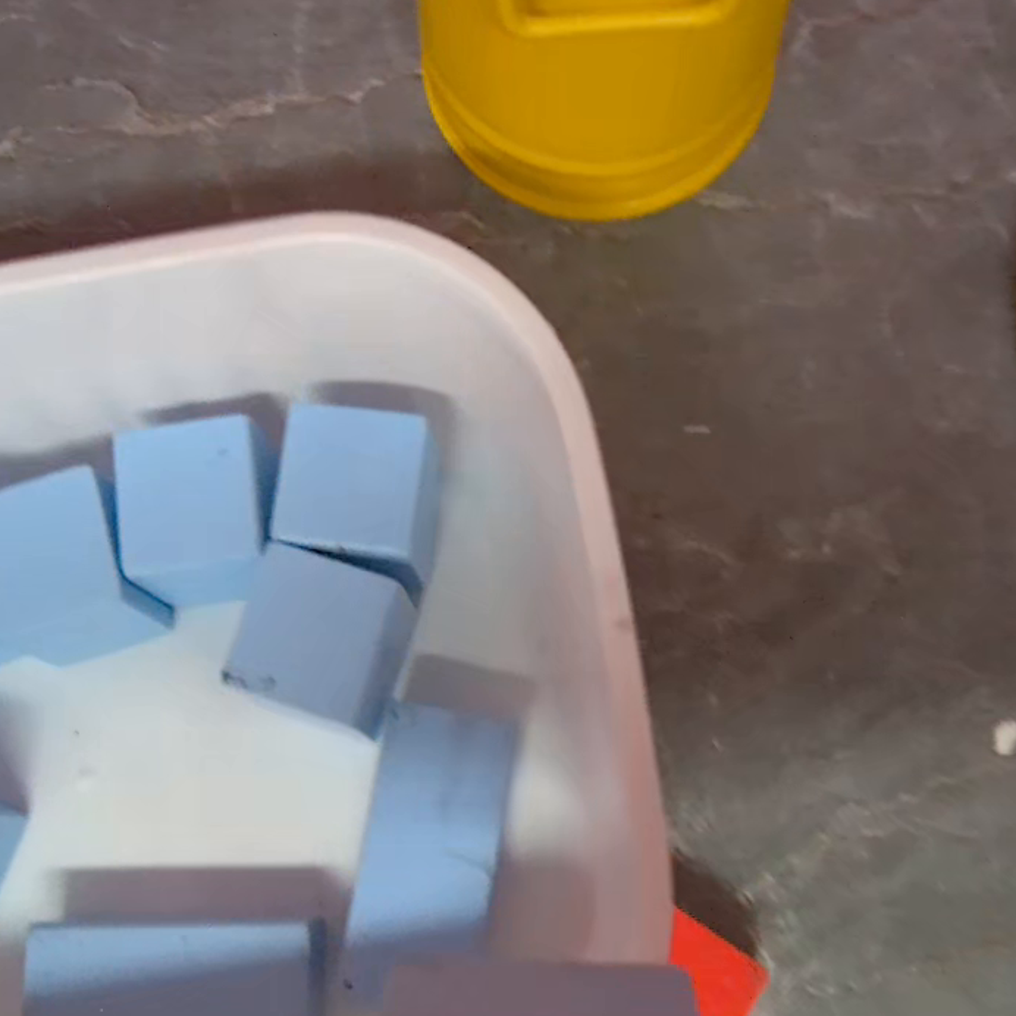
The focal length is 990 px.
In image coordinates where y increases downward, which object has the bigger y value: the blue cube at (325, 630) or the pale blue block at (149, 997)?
the pale blue block
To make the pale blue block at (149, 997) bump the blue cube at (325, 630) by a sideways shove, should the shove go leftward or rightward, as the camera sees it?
rightward
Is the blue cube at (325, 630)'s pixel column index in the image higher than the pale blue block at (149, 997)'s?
yes
